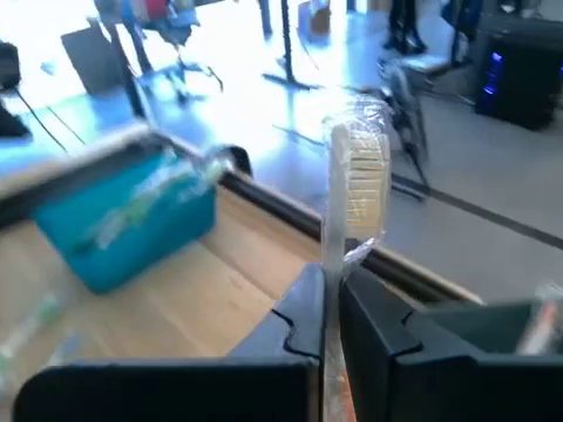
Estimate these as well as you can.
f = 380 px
1. Quick one: depth of the spot at (419, 162)?
5.7 feet
2. Which of these is closer to the viewer: the spot at (131, 148) or the spot at (550, 89)?
the spot at (131, 148)
3. Does the spot at (161, 43) lie farther from the camera than the spot at (433, 236)? Write 1 for yes and 0 for no.
1
4. From this vantage point, how far off is the spot at (55, 267)?
1.5 feet
